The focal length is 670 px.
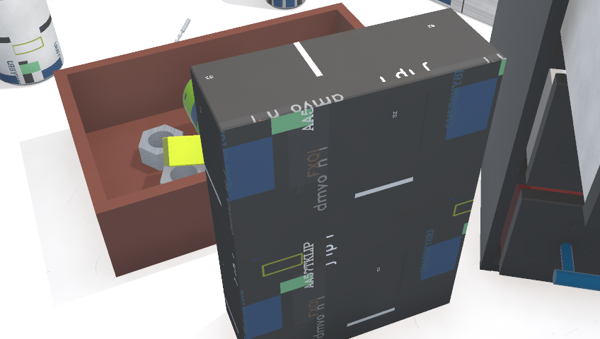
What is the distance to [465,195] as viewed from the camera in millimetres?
438

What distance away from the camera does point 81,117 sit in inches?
26.02

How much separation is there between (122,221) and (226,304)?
10.1 cm

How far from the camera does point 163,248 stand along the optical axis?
548mm

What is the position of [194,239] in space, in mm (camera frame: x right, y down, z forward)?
(-87, 58, 556)

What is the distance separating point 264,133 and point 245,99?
20 mm

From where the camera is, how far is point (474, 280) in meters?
0.54

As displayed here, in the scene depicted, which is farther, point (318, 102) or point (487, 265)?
point (487, 265)

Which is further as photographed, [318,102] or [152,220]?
[152,220]

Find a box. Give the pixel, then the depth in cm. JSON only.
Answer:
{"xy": [345, 173], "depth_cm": 38.0}

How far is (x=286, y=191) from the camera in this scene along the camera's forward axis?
372 millimetres

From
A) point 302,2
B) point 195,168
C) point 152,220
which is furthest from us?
point 302,2

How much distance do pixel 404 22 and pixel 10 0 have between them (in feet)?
1.48

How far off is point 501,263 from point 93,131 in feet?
1.34

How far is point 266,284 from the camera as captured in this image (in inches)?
16.54

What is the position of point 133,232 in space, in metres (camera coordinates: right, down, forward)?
(-0.129, 0.049, 0.523)

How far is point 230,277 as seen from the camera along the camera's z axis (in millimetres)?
443

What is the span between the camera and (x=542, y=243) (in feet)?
1.63

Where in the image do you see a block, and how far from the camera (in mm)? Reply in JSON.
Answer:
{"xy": [182, 150], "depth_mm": 566}
